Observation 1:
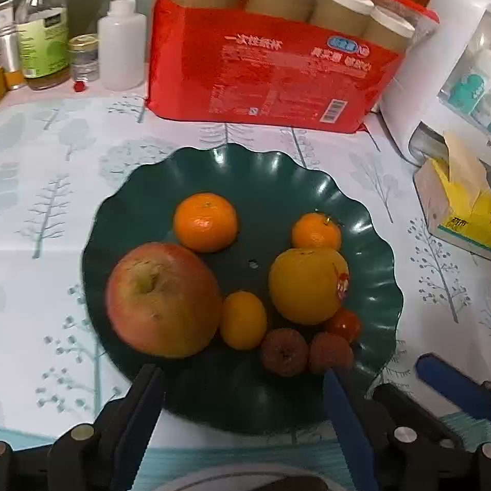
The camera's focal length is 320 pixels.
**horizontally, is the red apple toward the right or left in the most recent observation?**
left

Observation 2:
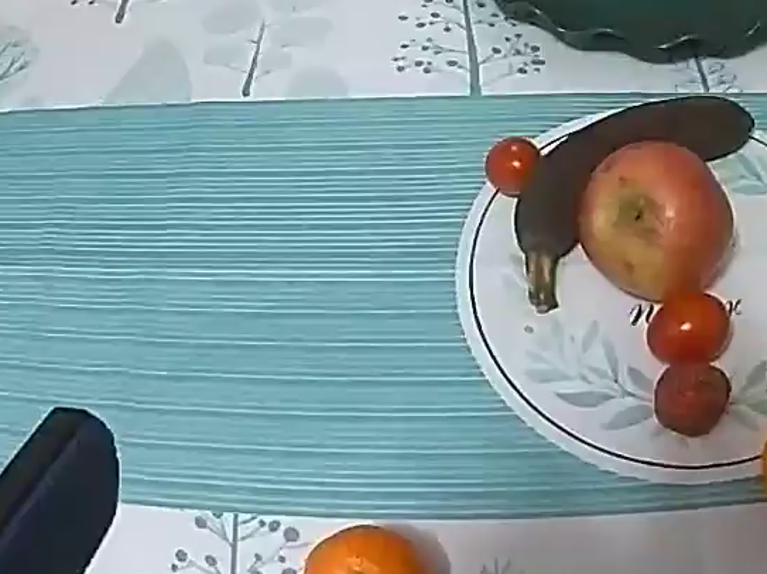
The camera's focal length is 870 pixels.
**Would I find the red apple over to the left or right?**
right

